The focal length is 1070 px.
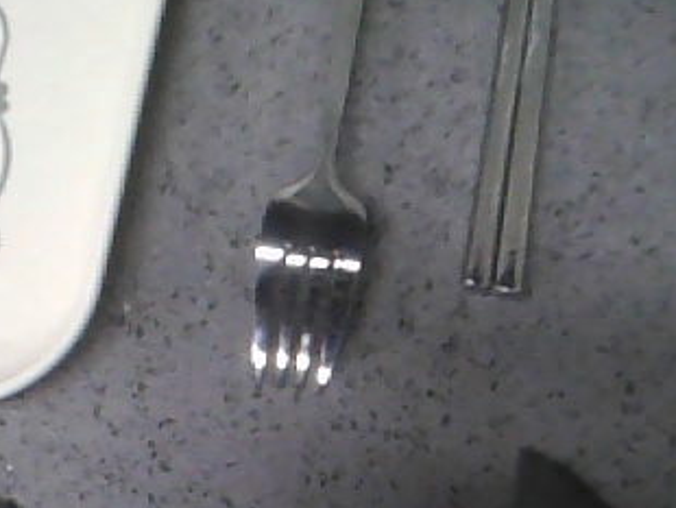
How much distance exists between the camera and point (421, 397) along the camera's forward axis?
0.253 meters

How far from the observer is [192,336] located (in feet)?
0.832

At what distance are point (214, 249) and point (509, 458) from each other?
8.5 cm

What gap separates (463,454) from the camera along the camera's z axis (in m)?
0.250

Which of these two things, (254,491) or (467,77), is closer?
(254,491)

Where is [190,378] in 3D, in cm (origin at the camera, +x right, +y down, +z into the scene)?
(-3.5, 2.9, 25.1)

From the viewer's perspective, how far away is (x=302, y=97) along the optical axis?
10.59 inches

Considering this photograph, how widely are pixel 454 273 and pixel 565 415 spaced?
0.136 feet

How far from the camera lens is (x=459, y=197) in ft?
0.868

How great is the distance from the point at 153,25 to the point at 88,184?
4.2 centimetres

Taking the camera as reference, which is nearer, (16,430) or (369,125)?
(16,430)

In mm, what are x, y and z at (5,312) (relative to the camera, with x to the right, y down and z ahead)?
(-79, 14, 251)

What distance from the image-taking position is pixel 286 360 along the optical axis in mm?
253

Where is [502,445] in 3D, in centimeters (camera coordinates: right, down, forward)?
(3.8, 4.4, 25.1)

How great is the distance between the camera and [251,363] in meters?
0.253

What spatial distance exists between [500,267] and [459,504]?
0.056m

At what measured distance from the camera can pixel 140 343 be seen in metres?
0.253

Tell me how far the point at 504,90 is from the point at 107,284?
0.355ft

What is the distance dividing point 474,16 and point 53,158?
0.111m

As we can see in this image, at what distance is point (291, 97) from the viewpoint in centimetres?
26.9
